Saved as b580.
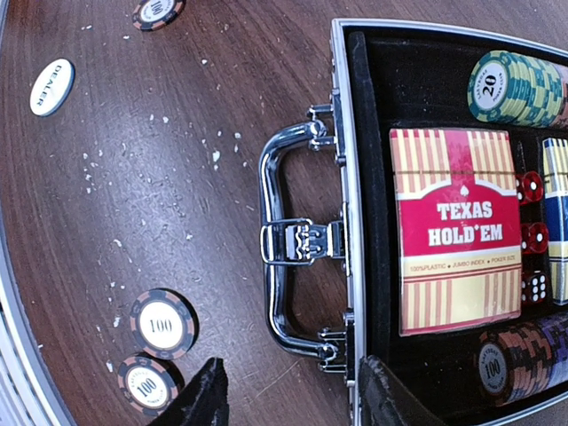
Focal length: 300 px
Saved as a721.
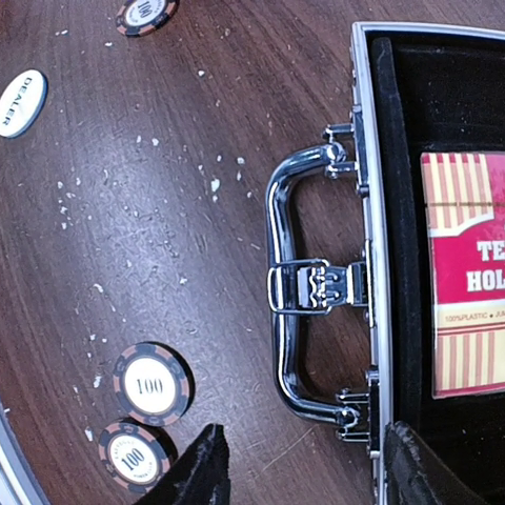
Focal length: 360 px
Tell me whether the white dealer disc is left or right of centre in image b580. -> left
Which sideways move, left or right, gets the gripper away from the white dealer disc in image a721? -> right
